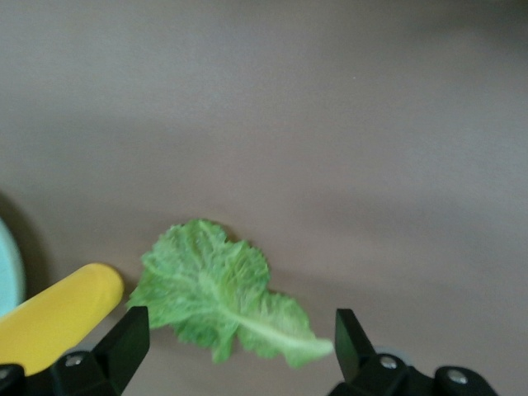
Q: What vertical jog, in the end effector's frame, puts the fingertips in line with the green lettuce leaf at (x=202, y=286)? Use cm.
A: 2.6 cm down
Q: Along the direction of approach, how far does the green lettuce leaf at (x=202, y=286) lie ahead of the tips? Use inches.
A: 4.0 in
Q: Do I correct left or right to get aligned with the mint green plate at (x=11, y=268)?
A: Left
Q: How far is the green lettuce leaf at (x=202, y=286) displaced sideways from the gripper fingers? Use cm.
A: 4.2 cm to the left
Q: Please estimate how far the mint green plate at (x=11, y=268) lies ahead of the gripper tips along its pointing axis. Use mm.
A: 106 mm
